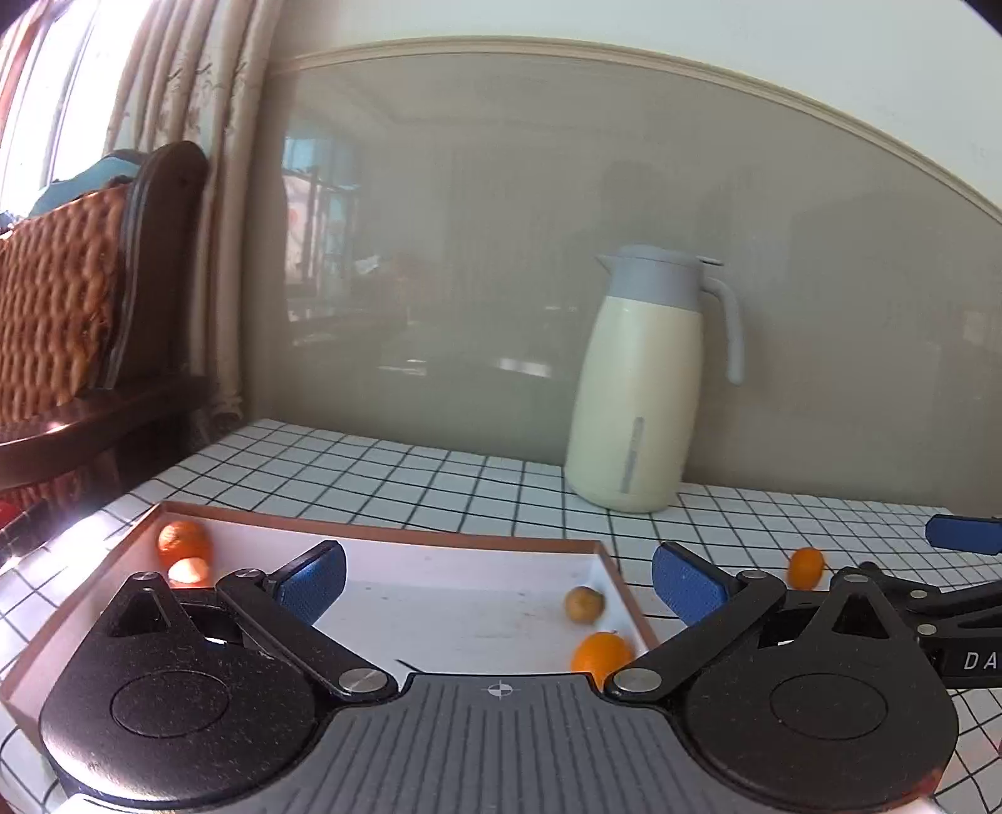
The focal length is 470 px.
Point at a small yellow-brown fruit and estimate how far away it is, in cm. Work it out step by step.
Position in the image: (584, 605)
Edge pixels: (563, 605), (605, 605)
Size in the image = 605 - 563 = 42 px
Real size ≈ 2.8 cm
Distance = focal length * real size / size in the image = 470 * 2.8 / 42 = 31.3 cm
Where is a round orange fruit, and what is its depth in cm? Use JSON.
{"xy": [182, 542], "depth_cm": 26.0}
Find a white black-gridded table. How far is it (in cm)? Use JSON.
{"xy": [439, 476], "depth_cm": 51.4}
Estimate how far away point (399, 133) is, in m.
0.522
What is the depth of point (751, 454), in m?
0.584
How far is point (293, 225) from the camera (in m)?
0.571
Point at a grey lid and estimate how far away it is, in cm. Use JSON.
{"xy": [651, 253], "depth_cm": 41.5}
